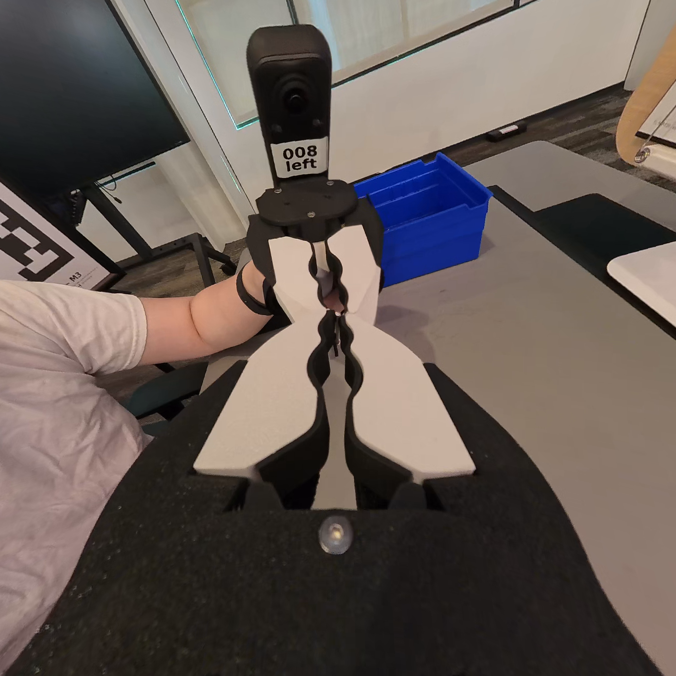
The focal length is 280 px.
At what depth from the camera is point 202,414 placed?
0.245ft

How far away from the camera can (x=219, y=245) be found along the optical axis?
2.660 m

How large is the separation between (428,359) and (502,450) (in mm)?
299

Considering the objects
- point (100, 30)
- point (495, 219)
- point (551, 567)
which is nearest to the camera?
point (551, 567)

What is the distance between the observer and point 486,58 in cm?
217.5

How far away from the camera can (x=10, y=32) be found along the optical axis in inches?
40.39

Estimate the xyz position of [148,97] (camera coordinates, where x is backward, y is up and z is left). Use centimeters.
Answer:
(-120.7, 102.4, 80.7)

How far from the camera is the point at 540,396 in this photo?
28.7cm

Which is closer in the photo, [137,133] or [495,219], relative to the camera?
[495,219]

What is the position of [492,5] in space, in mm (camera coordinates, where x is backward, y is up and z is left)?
(-2034, 2385, -1110)

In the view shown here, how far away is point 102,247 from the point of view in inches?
109.85

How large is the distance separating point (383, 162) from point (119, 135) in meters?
2.052

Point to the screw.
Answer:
(335, 342)

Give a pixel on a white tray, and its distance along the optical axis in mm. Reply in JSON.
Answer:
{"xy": [647, 278], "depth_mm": 331}

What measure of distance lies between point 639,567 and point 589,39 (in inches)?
139.93

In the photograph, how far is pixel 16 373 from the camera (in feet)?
0.976

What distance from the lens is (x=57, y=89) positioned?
1145 mm

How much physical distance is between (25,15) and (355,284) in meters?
1.790

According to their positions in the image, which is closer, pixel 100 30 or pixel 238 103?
pixel 100 30
